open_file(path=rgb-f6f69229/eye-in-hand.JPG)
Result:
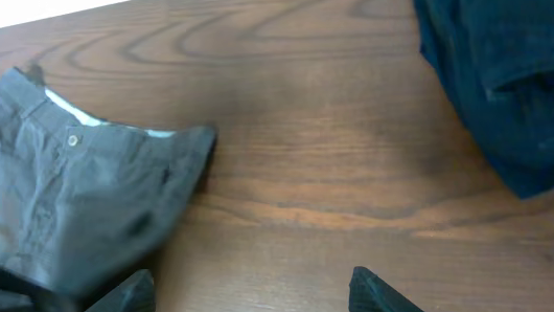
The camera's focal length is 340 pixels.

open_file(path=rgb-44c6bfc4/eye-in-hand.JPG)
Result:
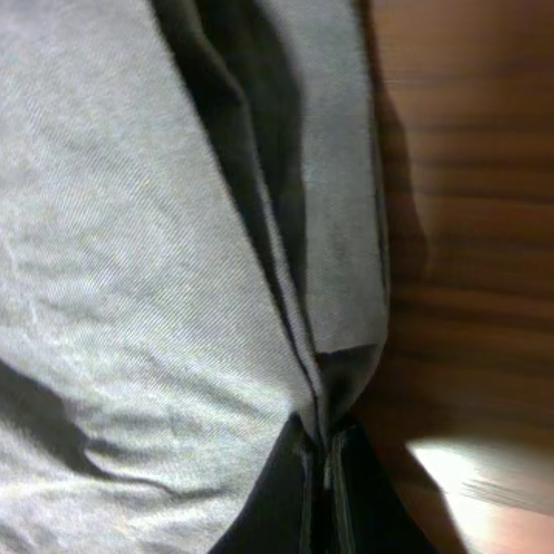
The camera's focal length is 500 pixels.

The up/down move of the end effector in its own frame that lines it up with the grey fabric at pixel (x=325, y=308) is 1.1 inches up.
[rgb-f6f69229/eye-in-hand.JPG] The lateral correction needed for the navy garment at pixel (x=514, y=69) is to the right.
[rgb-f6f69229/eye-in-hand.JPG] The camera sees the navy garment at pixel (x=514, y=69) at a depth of 8.8 inches.
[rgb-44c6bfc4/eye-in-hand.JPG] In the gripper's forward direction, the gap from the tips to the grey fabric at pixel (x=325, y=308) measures 0.3 inches.
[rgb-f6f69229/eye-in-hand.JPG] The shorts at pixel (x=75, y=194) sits 15.7 inches from the gripper's fingertips.
